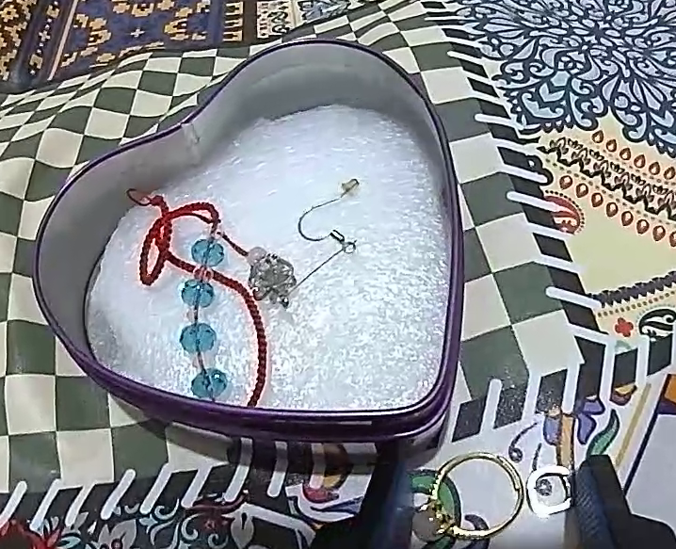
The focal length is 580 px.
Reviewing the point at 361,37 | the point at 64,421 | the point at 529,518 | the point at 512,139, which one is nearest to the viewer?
the point at 529,518

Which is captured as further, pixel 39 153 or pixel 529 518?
pixel 39 153

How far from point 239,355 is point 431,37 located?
133mm

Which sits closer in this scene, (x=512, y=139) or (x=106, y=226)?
(x=106, y=226)

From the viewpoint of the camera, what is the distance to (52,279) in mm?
123

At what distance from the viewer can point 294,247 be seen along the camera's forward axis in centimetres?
12.9

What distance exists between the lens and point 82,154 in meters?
0.181

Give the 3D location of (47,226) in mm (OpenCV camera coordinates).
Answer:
(-70, -13, 126)

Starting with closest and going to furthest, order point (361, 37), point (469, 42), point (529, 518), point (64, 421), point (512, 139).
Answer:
point (529, 518) < point (64, 421) < point (512, 139) < point (469, 42) < point (361, 37)

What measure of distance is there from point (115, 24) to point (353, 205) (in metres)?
0.219

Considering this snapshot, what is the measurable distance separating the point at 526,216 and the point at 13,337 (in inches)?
5.67

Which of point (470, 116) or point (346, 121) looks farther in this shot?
point (470, 116)

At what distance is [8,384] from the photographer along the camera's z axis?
133mm

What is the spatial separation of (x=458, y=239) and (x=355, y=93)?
0.051 metres

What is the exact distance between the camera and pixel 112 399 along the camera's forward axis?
140 mm

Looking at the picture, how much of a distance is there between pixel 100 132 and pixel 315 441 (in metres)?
0.141

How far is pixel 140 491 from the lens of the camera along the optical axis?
125mm

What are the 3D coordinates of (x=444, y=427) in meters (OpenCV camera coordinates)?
(0.024, 0.035, 0.127)

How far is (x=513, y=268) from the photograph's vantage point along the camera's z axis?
144mm

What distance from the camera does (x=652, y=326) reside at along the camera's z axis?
125mm

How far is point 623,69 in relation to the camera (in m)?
0.180

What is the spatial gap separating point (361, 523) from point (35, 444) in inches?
3.49

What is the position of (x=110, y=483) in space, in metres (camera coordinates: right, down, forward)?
(-0.057, 0.047, 0.126)
